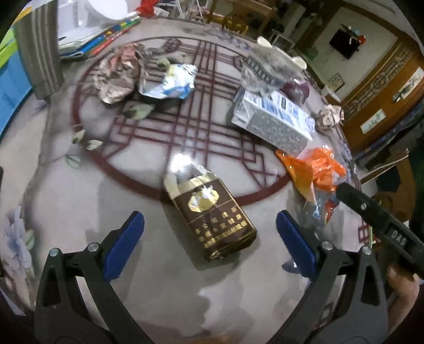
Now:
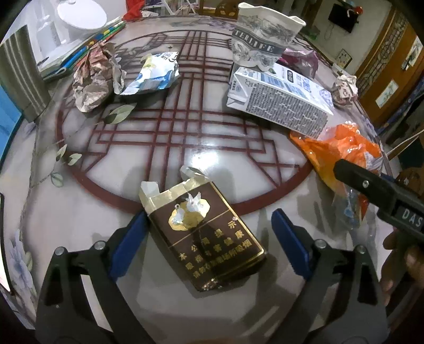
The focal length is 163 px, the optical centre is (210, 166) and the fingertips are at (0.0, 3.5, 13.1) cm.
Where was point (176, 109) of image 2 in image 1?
[190, 117]
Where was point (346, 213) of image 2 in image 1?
[314, 216]
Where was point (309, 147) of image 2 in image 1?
[290, 163]
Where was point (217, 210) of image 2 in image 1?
[224, 199]
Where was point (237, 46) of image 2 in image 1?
[246, 73]
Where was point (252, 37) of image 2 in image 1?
[262, 69]
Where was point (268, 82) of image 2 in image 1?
[266, 109]
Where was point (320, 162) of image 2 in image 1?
[297, 175]
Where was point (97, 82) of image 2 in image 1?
[125, 79]
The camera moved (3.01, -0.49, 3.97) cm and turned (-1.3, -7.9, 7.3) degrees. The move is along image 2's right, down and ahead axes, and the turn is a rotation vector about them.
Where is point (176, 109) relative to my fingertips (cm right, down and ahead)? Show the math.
In image 1: (190, 117)
Lens distortion: small
Corrected for the turn = (190, 117) rotated by (1.3, 7.9, -7.3) degrees = (206, 115)
Shift in x = 206 − 176 = 30 px
Pixels from centre = 206 − 210 = -4 px
Depth = (focal length × move right − pixels from centre × move ahead) / shift = (163 × 3.01 − (-4) × 3.97) / 30 = (490.63 − (-15.88)) / 30 = 506.51 / 30 = 16.9 cm
Right of the camera ≈ -3.7 cm
Down from the camera ≈ -6.2 cm
Offset = (right, down, depth) − fingertips = (-3.7, -6.2, 16.9) − (0.0, 3.5, 13.1) = (-3.7, -9.7, 3.8) cm
Would the fingertips close on that exact spot? no
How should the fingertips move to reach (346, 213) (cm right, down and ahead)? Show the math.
In image 1: (314, 216)
Lens distortion: too large to triangulate
Depth ≈ 11.2 cm
Right of the camera ≈ 13.2 cm
Down from the camera ≈ 4.6 cm
Offset = (right, down, depth) − fingertips = (13.2, 4.6, 11.2) − (0.0, 3.5, 13.1) = (13.2, 1.1, -1.9) cm
Would the fingertips close on that exact spot? no
